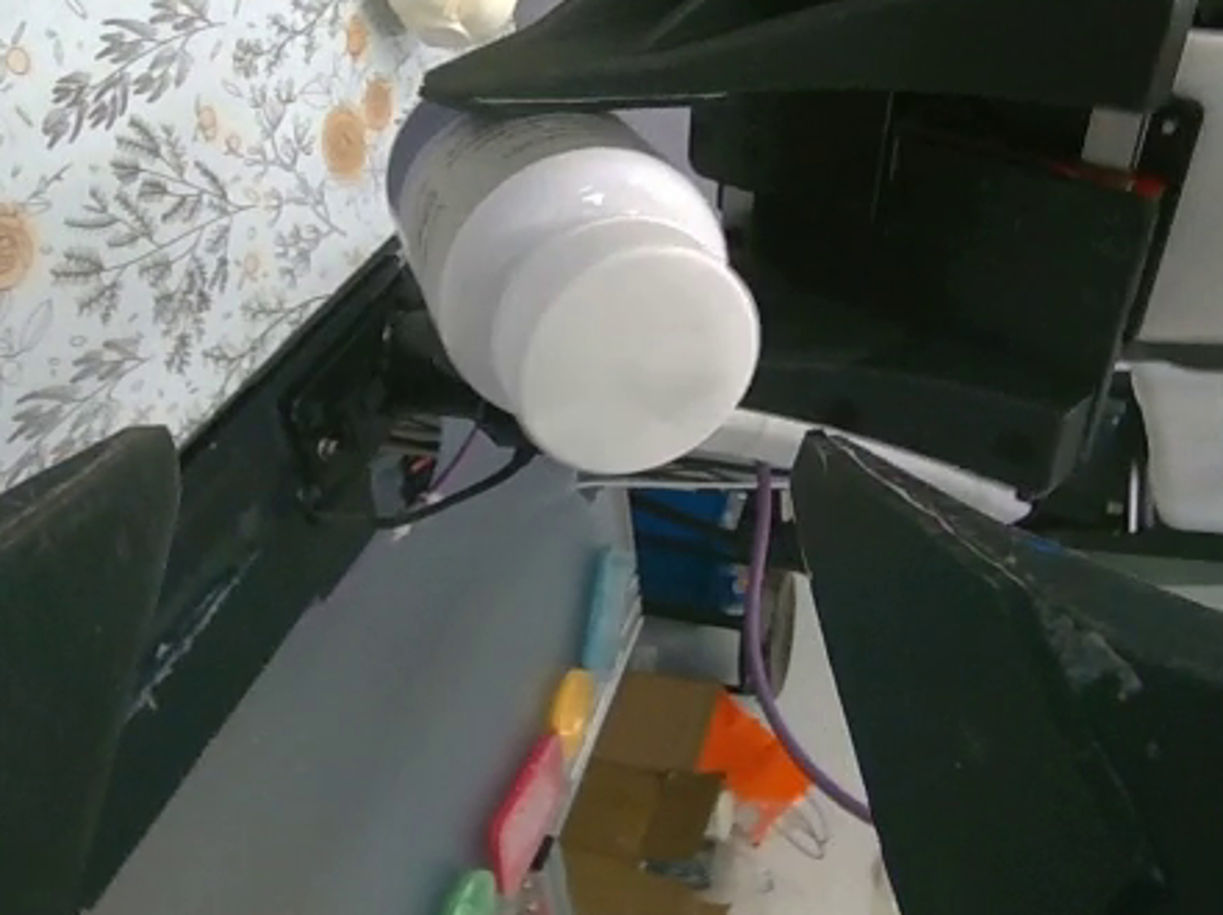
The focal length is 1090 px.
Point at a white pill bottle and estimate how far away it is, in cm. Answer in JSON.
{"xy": [586, 300], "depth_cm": 15.5}
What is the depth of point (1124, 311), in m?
0.20
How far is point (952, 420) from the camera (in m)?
0.21
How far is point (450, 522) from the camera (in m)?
0.70
